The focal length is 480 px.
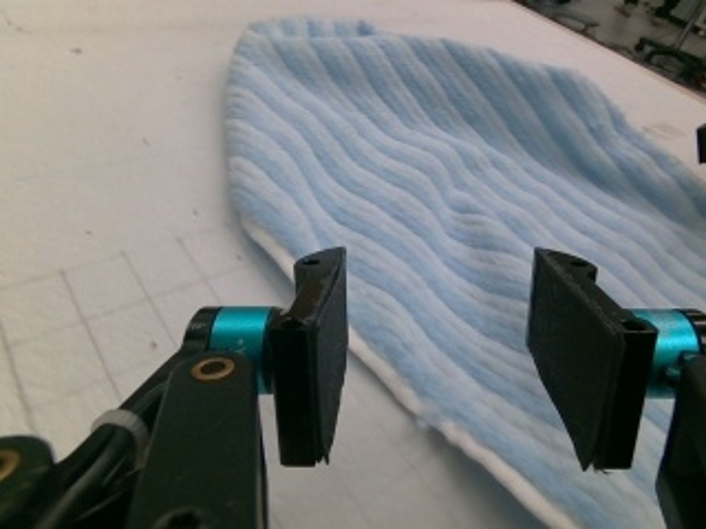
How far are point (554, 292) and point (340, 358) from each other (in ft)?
0.144

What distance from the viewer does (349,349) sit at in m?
0.167

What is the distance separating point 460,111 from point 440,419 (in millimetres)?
200

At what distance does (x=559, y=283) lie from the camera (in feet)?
0.292

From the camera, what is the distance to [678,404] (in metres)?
0.065

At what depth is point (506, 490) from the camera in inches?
5.49

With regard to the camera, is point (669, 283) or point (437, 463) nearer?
point (437, 463)

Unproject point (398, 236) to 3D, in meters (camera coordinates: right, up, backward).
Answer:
(0.020, 0.012, -0.213)

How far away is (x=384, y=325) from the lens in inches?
6.96

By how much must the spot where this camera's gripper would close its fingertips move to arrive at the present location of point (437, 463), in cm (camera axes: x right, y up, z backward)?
(0.6, -5.2, -2.9)

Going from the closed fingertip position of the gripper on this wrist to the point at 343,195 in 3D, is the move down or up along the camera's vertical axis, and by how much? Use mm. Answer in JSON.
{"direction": "up", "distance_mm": 40}

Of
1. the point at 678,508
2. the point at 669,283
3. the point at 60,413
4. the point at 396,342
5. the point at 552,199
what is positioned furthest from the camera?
the point at 552,199

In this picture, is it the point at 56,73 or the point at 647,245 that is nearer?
the point at 647,245

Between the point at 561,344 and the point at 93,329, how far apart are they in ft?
0.456

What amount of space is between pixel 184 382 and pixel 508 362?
0.441ft

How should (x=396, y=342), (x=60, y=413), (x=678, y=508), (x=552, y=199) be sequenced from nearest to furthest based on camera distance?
(x=678, y=508) → (x=60, y=413) → (x=396, y=342) → (x=552, y=199)

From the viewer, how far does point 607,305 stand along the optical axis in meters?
0.077

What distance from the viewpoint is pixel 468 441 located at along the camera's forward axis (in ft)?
0.483

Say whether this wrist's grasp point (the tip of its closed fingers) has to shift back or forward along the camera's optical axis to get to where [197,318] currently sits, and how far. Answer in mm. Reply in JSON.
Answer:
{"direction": "back", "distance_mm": 30}

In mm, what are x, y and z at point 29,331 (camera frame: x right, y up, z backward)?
(-97, -20, -152)

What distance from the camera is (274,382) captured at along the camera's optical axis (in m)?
0.077

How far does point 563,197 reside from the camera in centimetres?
25.9

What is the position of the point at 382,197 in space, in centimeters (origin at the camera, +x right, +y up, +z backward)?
(1.5, 3.2, -23.0)

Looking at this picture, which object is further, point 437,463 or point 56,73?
point 56,73

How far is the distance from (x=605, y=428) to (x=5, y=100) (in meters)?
0.281

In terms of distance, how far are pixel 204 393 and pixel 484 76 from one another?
0.277 meters

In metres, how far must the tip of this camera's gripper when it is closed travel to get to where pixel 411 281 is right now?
0.083
